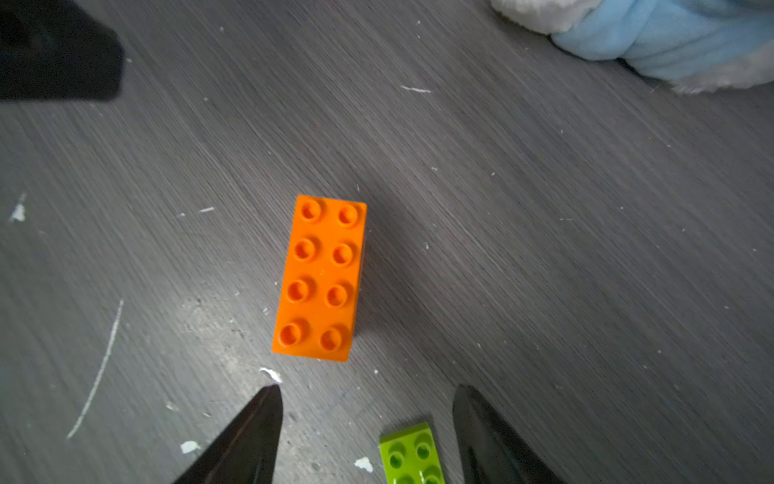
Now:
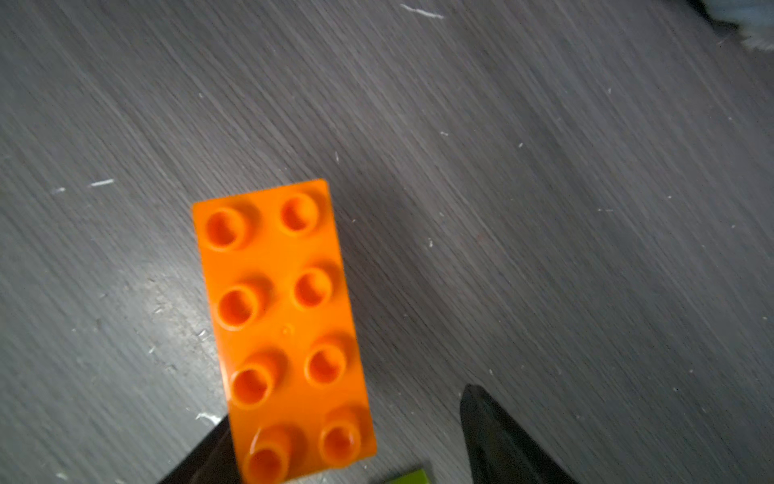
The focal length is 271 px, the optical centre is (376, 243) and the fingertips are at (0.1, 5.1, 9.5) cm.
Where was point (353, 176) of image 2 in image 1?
[369, 200]
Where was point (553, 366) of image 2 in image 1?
[532, 343]
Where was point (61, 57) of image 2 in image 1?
[187, 134]
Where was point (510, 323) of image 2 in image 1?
[492, 307]
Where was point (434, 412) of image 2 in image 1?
[433, 375]
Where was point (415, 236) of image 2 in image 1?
[415, 241]
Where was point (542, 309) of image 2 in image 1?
[519, 297]
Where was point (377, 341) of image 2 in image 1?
[388, 317]
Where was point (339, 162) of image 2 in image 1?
[359, 191]
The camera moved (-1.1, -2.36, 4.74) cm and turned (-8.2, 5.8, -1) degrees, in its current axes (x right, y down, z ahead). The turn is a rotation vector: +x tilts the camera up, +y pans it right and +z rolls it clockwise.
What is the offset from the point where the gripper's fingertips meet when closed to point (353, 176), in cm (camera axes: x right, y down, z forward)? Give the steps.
Match in image 1: (369, 200)
Lens distortion: small
Without the rotation = (369, 200) rotated by (8.2, -5.8, 1) degrees = (342, 158)
Parallax in y = 158 - 176 = -18 px
Pixels from centre = 158 - 243 = -85 px
Depth = (focal length * move down - pixels from centre * move ahead) / parallax = (271 * (-2.36) - (-85) * 4.74) / (-18) = (-639.56 - (-402.9)) / (-18) = -236.66 / (-18) = 13.1 cm
Right of the camera ≈ -1.1 cm
Down from the camera ≈ -3.0 cm
Offset = (right, down, depth) - fingertips = (-1.1, -3.0, 13.1) - (0.1, 5.1, 9.5) = (-1.2, -8.1, 3.6) cm
Is that point where the fingertips would close? no
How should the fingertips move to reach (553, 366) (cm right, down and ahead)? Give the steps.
Match in image 1: (532, 343)
Lens distortion: small
Without the rotation = (532, 343) rotated by (8.2, -5.8, 1) degrees = (491, 299)
Parallax in y = 299 - 366 = -67 px
Pixels from centre = 299 - 243 = 56 px
Depth = (focal length * move down - pixels from centre * move ahead) / parallax = (271 * (-2.36) - 56 * 4.74) / (-67) = (-639.56 - 265.44) / (-67) = -905 / (-67) = 13.5 cm
Right of the camera ≈ 8.9 cm
Down from the camera ≈ 5.7 cm
Offset = (right, down, depth) - fingertips = (8.9, 5.7, 13.5) - (0.1, 5.1, 9.5) = (8.8, 0.6, 4.0) cm
Is that point where the fingertips would close? no
